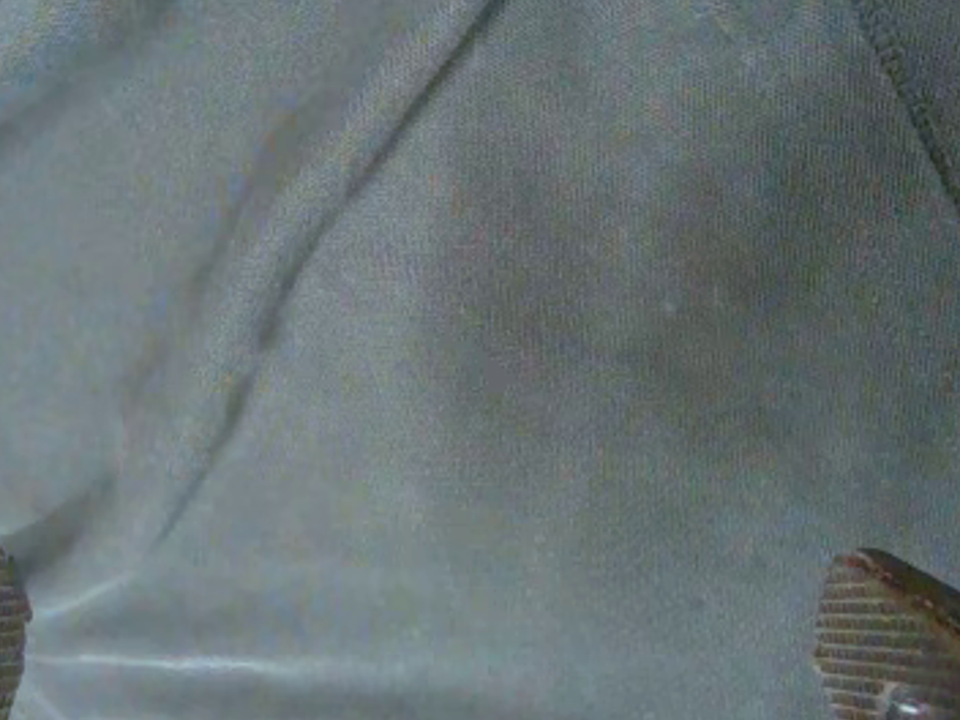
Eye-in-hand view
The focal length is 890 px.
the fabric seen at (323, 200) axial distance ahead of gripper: 0.115 metres
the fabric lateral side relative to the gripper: left
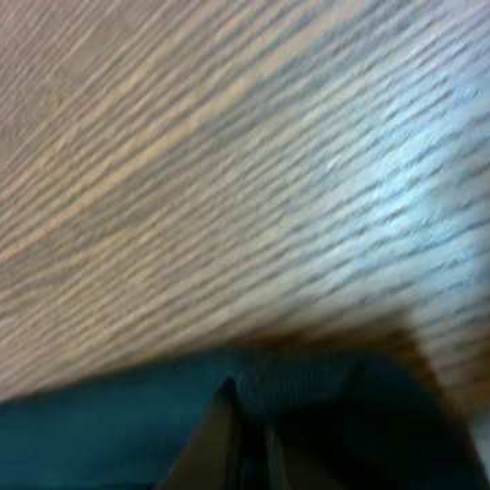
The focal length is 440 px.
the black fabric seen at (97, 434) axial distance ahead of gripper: 0.039 metres
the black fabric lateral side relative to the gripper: left
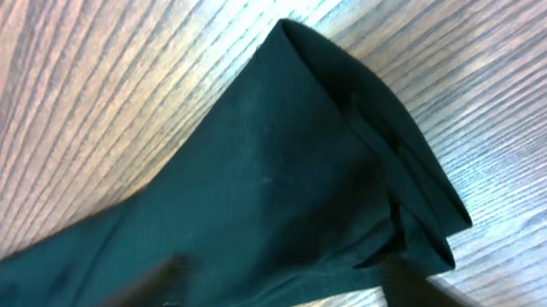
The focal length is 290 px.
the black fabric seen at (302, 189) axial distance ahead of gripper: 0.089 metres
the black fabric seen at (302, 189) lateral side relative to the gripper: right
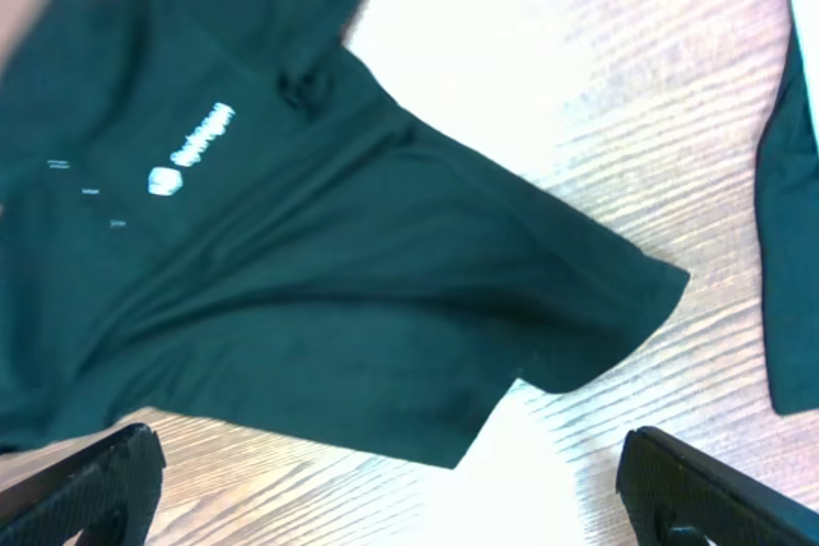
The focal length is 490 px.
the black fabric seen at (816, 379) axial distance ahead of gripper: 0.217 metres
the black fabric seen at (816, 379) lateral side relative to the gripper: right
